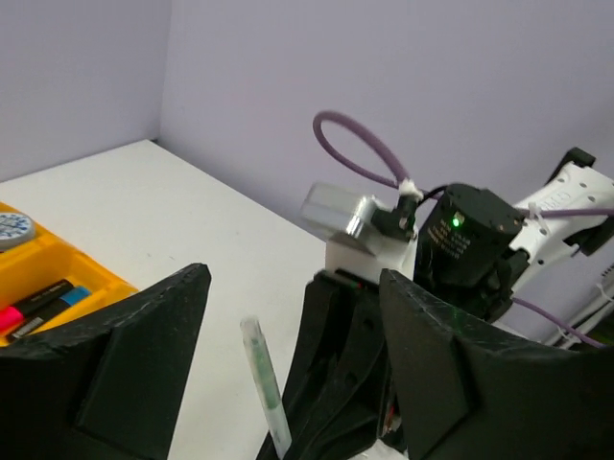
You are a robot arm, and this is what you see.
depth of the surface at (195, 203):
0.78 meters.
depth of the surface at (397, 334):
0.12 meters.
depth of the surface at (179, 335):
0.12 meters.
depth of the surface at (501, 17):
0.56 meters.
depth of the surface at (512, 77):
0.58 meters.
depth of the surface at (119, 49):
0.73 meters.
